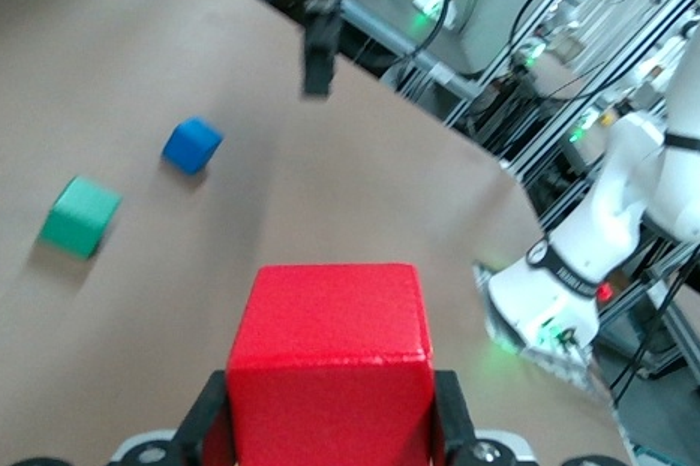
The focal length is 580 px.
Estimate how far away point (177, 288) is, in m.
0.62
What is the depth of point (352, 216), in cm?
95.2
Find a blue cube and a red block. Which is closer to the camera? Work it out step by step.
Blue cube: pixel (192, 144), depth ~ 76.0 cm
Red block: pixel (330, 405), depth ~ 13.7 cm
Comparison: 13.7 < 76.0
Closer to the camera: red block
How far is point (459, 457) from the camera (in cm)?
11.3
